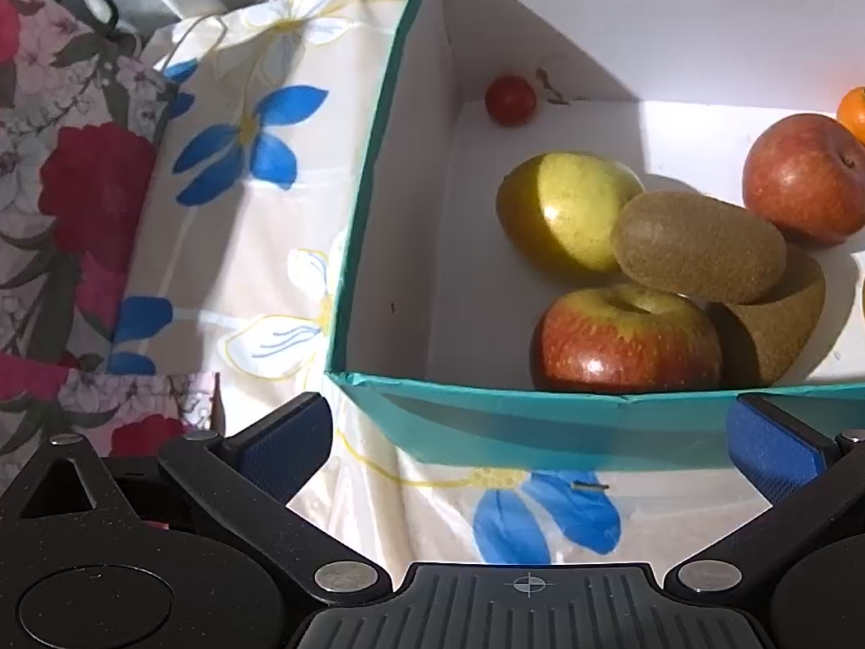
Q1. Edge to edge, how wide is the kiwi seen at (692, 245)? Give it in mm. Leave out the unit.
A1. 37

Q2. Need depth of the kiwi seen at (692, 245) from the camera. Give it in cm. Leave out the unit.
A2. 21.3

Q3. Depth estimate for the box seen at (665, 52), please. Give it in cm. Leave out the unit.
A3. 31.2

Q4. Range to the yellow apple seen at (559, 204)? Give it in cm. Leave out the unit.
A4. 24.4

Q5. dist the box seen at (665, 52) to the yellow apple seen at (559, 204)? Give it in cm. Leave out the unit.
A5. 12.6

